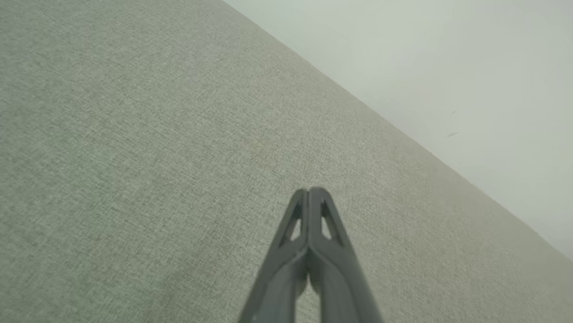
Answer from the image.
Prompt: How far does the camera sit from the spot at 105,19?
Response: 28 centimeters.

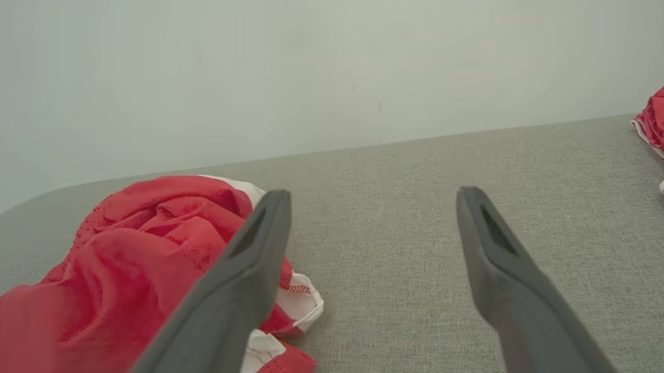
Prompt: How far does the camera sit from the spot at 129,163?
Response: 83 centimeters.

